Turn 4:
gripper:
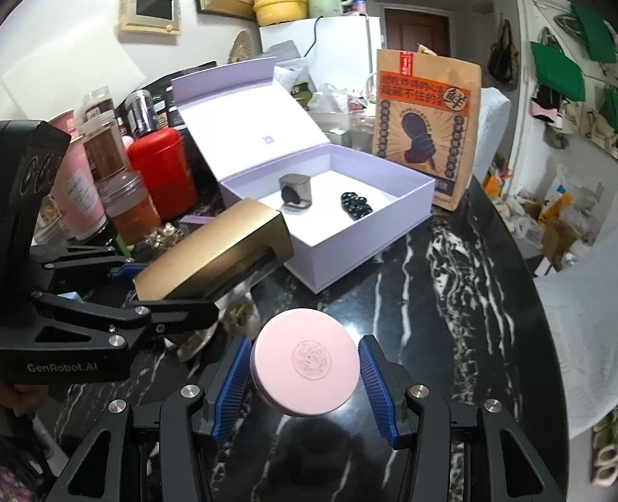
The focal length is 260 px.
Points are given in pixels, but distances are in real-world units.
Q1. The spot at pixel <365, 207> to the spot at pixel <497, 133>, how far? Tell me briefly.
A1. 48.3 cm

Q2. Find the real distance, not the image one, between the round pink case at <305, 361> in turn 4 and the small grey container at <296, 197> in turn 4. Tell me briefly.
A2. Best guess: 29.5 cm.

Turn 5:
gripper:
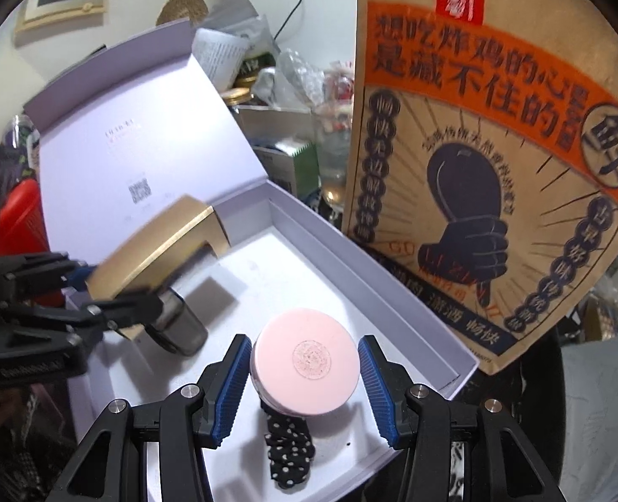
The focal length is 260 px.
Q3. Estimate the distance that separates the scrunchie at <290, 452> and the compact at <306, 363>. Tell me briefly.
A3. 5.9 cm or so.

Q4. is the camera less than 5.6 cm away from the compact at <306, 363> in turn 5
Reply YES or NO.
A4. NO.

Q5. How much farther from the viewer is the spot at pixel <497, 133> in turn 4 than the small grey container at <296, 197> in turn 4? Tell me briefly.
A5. Around 10.0 cm deeper.

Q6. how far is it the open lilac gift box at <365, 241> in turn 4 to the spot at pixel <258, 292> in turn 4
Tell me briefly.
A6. About 12.7 cm, straight-line.

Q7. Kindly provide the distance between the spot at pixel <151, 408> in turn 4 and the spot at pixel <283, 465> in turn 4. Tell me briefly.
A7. It comes to 12.9 cm.

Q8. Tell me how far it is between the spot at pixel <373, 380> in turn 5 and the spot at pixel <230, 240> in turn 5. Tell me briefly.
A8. Just about 19.4 cm.

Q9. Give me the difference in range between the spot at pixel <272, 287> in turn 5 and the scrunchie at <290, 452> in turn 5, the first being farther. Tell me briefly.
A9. by 10.7 cm

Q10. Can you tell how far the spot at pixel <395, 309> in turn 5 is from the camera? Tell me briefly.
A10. Maybe 15.3 cm.

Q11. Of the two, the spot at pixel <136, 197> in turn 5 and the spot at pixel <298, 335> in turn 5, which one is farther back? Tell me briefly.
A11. The spot at pixel <136, 197> in turn 5 is further.

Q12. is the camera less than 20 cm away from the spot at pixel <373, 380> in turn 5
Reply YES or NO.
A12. YES.

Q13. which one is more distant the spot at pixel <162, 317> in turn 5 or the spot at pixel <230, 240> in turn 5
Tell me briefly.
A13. I think the spot at pixel <230, 240> in turn 5.

